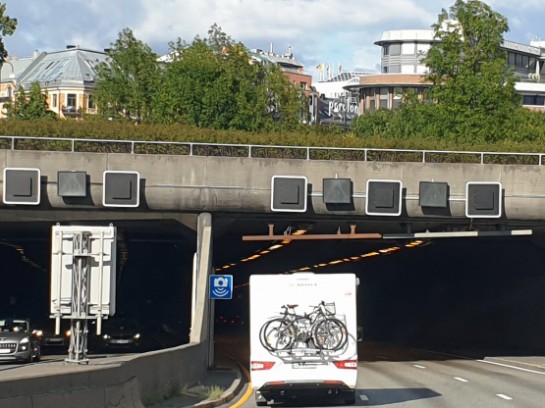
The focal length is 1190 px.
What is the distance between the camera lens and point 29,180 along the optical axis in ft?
131

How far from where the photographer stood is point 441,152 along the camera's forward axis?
142ft

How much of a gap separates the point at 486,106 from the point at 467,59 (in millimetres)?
3535

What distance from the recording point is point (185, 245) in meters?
62.1

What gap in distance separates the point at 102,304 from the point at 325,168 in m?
18.4

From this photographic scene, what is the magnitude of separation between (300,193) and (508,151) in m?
9.01

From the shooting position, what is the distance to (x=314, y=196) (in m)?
41.2

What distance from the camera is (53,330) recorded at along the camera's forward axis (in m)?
52.5

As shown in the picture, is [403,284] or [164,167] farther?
[403,284]

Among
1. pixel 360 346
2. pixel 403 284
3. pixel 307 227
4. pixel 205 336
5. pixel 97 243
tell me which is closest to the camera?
pixel 97 243

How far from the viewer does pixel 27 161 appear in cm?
4069

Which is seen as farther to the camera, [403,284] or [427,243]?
[403,284]

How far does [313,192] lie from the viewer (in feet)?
135

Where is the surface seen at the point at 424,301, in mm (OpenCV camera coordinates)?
(9427, 6055, 73311)

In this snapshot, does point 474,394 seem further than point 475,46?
No

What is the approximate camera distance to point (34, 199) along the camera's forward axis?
39.9 m

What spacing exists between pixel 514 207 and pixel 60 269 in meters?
21.4

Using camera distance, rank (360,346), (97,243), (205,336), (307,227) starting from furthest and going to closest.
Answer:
(360,346) → (307,227) → (205,336) → (97,243)

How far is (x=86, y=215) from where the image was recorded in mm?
42048

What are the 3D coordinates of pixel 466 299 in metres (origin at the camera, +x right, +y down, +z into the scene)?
(10.82, 5.33, 65.78)

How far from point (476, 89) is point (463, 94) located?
0.91 metres

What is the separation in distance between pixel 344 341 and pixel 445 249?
37421 millimetres

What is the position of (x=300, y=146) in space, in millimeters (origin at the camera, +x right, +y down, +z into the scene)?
(1027, -2062, 42736)
